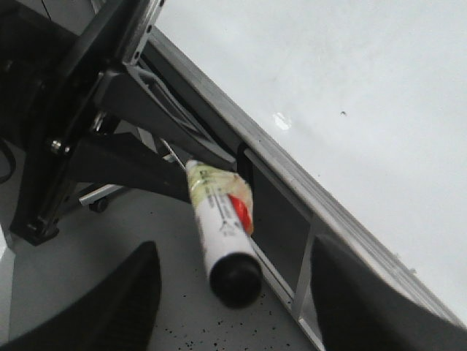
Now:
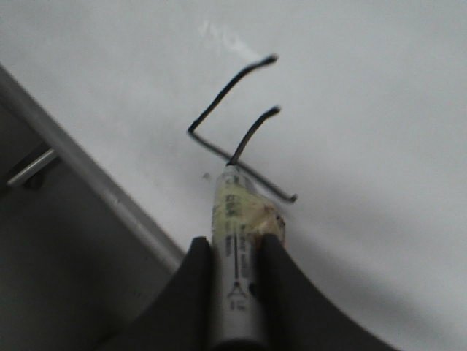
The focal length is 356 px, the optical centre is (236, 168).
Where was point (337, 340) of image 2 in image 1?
on the gripper
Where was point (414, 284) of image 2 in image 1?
out of view
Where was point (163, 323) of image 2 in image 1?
on the gripper
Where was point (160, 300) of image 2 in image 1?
on the gripper
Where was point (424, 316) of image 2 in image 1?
out of view
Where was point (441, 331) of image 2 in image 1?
out of view
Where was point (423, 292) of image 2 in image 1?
out of view
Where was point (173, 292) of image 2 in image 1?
on the gripper
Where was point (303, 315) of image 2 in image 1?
on the gripper
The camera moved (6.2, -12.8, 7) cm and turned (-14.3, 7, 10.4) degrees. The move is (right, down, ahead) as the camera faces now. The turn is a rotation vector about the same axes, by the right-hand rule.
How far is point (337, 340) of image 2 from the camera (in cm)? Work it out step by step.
Match in image 1: it moves with the camera, so can't triangulate
Estimated depth ≈ 6.2 cm
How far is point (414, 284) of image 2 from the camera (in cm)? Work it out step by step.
Match in image 1: out of view, so can't triangulate
Estimated depth ≈ 14.9 cm
